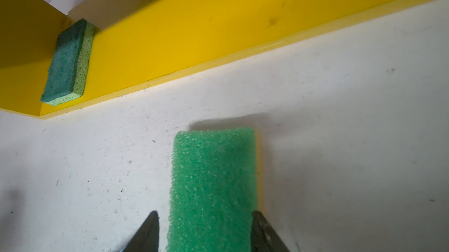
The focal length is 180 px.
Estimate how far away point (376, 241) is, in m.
0.101
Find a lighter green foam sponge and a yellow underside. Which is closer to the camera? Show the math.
Lighter green foam sponge: pixel (214, 157), depth: about 13.4 cm
Yellow underside: pixel (258, 4), depth: about 16.2 cm
Comparison: 13.4 < 16.2
Closer to the camera: lighter green foam sponge
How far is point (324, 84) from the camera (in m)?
0.133
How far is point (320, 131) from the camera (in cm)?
12.7
